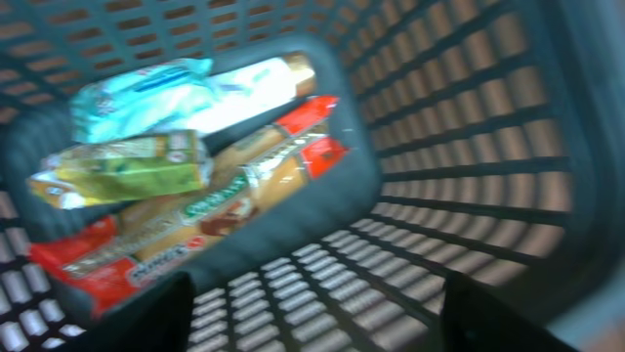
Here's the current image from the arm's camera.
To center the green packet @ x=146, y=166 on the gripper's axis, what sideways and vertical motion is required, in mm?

left 141, down 38

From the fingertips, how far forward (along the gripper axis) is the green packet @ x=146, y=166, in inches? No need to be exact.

7

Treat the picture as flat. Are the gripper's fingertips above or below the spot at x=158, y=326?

above

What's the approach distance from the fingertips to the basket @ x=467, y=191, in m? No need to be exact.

0.17

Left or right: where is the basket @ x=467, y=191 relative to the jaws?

right

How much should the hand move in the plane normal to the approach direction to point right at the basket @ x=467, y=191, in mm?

right 132, down 58

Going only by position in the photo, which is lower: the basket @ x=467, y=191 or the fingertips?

the fingertips

